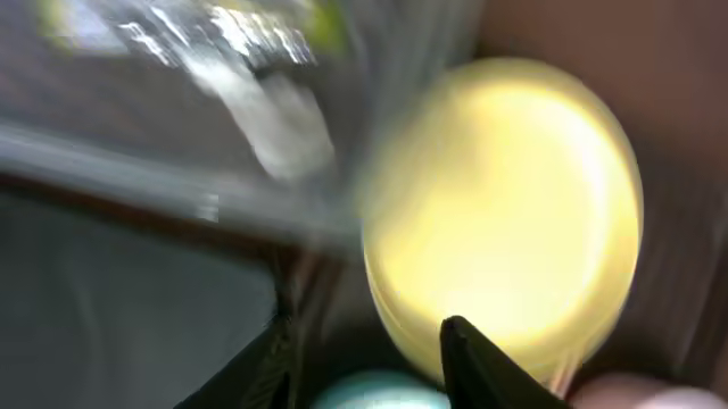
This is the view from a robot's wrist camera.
Seen from the camera, which is farther off, the spot at pixel [655, 249] or the spot at pixel [393, 259]?
A: the spot at pixel [393, 259]
B: the spot at pixel [655, 249]
Answer: B: the spot at pixel [655, 249]
Please estimate how far the spot at pixel [223, 284] lies from the spot at pixel [393, 259].
A: 9.6 cm
B: 16.2 cm
C: 3.4 cm
D: 5.7 cm
Answer: A: 9.6 cm
What is the distance between the camera and the spot at pixel [223, 284]?
A: 11.0 cm
B: 20.2 cm
C: 6.0 cm
D: 37.1 cm
Answer: B: 20.2 cm
Compute the depth of the spot at pixel [133, 358] in camera coordinates.
A: 36.7 cm
B: 19.3 cm
C: 5.4 cm
D: 10.2 cm
Answer: B: 19.3 cm
How far does the camera sit from the spot at pixel [91, 88]?
A: 18.4 cm
B: 7.5 cm
C: 11.8 cm
Answer: A: 18.4 cm
